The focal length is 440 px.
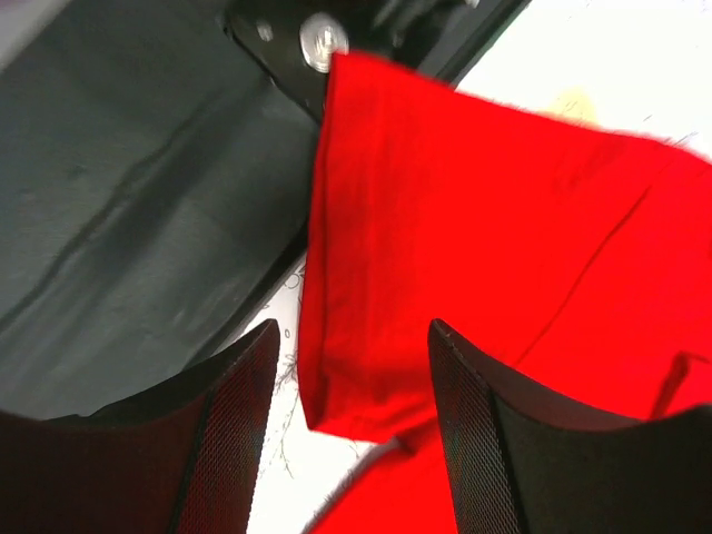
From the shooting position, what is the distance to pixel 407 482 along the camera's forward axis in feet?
0.706

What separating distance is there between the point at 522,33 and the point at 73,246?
0.210 metres

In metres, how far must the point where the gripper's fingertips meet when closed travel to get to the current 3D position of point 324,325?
0.043

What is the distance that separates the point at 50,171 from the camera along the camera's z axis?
0.155 meters

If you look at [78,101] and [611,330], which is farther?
[611,330]

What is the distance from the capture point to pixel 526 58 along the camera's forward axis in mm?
201

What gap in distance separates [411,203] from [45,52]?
0.146m

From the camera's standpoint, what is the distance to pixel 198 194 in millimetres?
170

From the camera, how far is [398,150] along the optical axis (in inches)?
7.44

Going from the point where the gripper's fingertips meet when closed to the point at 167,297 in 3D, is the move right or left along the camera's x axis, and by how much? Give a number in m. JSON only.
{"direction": "left", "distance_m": 0.074}

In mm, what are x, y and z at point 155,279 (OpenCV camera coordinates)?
(-79, 3, 171)

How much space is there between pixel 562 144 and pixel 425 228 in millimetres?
83

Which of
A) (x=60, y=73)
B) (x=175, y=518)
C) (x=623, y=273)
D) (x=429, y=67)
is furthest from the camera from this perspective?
(x=623, y=273)

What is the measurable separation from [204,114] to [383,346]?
122 millimetres

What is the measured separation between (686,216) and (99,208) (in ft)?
0.961

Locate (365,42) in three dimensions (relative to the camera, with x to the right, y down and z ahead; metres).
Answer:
(0.004, -0.094, 0.178)

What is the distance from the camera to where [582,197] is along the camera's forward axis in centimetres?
21.7

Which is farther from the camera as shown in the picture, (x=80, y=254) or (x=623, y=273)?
(x=623, y=273)

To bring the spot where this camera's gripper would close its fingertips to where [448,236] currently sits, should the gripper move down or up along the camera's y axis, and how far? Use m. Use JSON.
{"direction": "up", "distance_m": 0.035}

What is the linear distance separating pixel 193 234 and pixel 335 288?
6.2 cm

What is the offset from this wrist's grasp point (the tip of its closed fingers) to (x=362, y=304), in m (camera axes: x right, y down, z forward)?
(0.004, -0.005, 0.044)

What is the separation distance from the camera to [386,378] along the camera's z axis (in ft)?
0.664

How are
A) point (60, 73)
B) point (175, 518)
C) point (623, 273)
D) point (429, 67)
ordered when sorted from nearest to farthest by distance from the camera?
point (175, 518) → point (60, 73) → point (429, 67) → point (623, 273)

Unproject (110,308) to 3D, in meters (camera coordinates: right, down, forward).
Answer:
(-0.095, 0.014, 0.168)

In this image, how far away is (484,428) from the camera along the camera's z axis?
0.084 meters

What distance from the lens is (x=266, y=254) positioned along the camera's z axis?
0.182m
